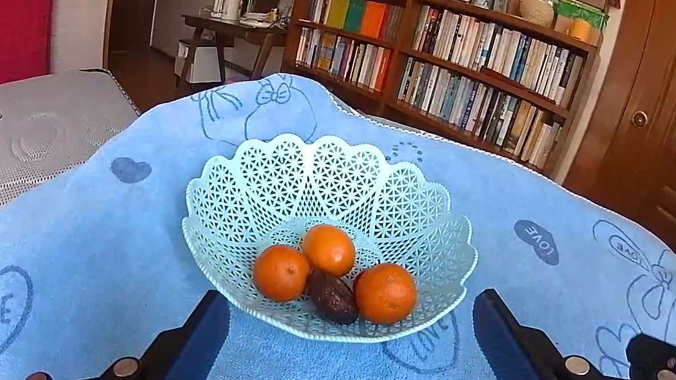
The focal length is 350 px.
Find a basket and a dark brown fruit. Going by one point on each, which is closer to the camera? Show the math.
Basket: pixel (238, 193), depth ~ 29.1 cm
Dark brown fruit: pixel (332, 297), depth ~ 21.9 cm
Depths: 21.9 < 29.1
Closer to the camera: dark brown fruit
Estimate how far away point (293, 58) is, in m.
2.005
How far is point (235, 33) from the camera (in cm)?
196.9
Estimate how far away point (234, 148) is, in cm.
35.5
